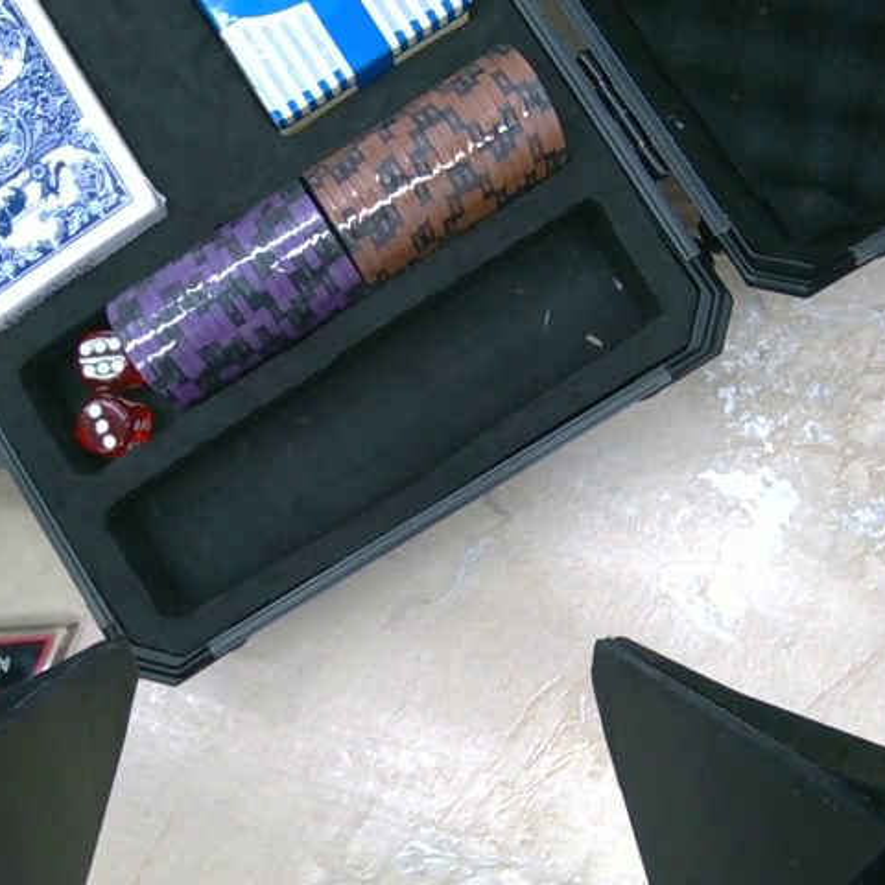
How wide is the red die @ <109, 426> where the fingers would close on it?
About 0.022 metres
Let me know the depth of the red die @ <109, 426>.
About 0.247 metres
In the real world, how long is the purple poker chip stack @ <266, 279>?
About 0.066 metres
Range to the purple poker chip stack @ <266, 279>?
About 0.220 metres
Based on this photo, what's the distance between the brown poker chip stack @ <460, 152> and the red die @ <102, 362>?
About 0.124 metres
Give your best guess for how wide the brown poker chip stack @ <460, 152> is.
About 0.037 metres
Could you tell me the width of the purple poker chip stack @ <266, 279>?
About 0.037 metres
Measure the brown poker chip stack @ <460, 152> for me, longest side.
About 0.067 metres
